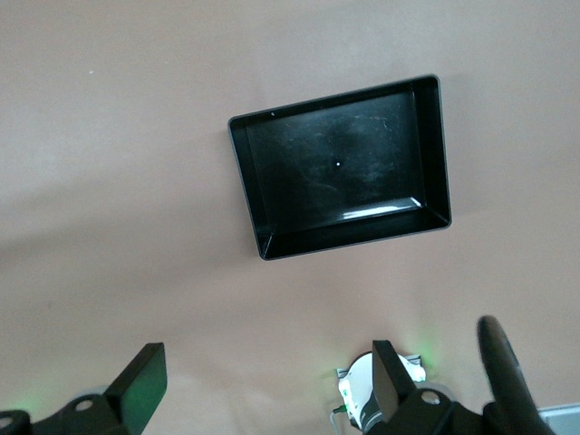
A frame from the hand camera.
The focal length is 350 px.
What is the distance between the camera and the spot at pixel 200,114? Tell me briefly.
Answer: The spot at pixel 200,114 sits 24.8 in from the camera.
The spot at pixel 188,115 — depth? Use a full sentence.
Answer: Relative to the camera, the spot at pixel 188,115 sits at a depth of 24.9 in.
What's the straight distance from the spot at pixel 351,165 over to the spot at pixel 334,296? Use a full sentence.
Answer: The actual distance between the spot at pixel 351,165 and the spot at pixel 334,296 is close to 10.7 in.
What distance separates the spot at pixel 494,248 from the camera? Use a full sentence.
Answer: Seen from the camera, the spot at pixel 494,248 lies at a depth of 26.7 in.
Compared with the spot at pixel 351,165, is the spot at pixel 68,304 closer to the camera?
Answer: Nope.
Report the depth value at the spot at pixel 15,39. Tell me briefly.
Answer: The spot at pixel 15,39 sits 23.9 in from the camera.
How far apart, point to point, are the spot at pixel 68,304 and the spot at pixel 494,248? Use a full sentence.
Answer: Going straight from the spot at pixel 68,304 to the spot at pixel 494,248 covers 35.3 in.
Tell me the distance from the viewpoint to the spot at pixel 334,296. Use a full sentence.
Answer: Seen from the camera, the spot at pixel 334,296 lies at a depth of 28.5 in.
